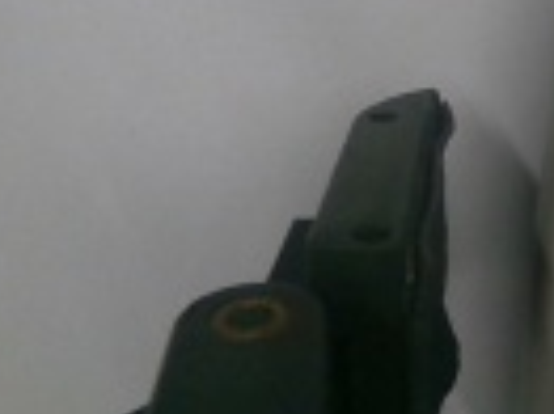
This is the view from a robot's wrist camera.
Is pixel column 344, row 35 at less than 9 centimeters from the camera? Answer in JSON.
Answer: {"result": false}
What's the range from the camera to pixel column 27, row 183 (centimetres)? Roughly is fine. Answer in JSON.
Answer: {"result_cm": 12}
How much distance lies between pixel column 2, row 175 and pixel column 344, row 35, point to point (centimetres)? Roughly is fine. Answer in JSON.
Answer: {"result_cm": 4}
